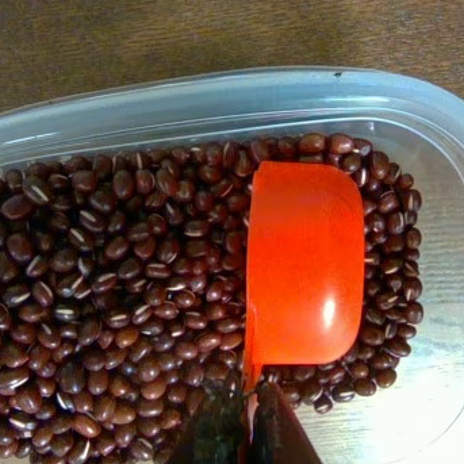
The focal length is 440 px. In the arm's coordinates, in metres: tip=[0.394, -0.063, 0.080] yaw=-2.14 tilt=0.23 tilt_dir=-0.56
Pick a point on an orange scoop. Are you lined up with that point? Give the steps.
Orange scoop: at (305, 244)
Going straight down, the gripper lands at: (251, 359)
Gap right in the image ≈ 0.012 m
Gap up in the image ≈ 0.031 m
Image right, in the arm's axes = (cos(yaw), sin(yaw)) = (cos(-2.14), sin(-2.14)) = (-0.539, -0.842)
Image up, in the arm's axes = (-sin(yaw), cos(yaw)) = (0.842, -0.539)
Move = gap right × image right + gap up × image up = 0.012 × (-0.539, -0.842) + 0.031 × (0.842, -0.539) = (0.020, -0.027) m
New position = tip + move = (0.394, -0.063) + (0.020, -0.027) = (0.414, -0.090) m
Distance to move = √(0.020² + (-0.027)²) = 0.034 m
Lined up (within 0.02 m)? 0.034 ≥ 0.02, so no
